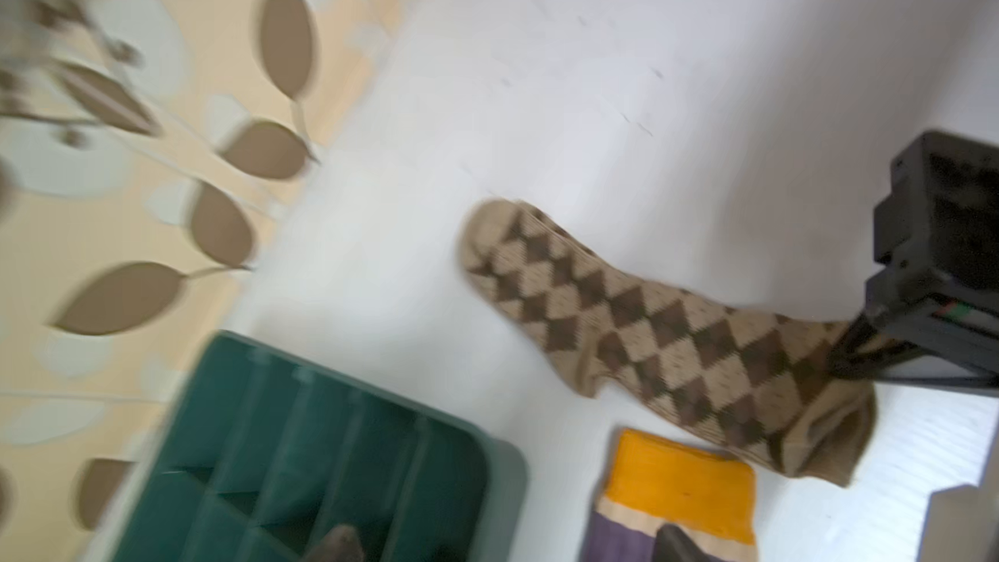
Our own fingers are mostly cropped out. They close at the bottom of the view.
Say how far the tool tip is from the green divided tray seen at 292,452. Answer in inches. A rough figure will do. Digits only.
11
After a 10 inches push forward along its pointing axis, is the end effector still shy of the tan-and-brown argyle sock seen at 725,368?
nope
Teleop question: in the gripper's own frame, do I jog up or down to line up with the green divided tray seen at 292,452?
down
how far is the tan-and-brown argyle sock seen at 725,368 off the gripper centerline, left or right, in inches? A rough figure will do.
right by 6
